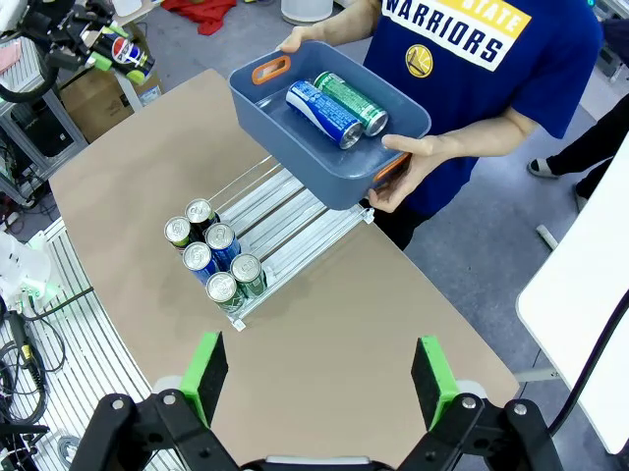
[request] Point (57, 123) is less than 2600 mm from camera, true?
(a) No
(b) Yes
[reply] (b) Yes
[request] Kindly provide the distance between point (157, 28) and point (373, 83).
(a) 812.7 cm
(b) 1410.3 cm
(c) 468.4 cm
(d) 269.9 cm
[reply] (d) 269.9 cm
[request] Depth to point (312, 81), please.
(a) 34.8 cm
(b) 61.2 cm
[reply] (b) 61.2 cm
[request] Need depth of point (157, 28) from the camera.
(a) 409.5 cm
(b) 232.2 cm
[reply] (b) 232.2 cm
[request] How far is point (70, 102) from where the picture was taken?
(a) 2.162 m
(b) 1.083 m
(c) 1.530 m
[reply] (c) 1.530 m
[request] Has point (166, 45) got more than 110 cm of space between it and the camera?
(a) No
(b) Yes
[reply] (b) Yes
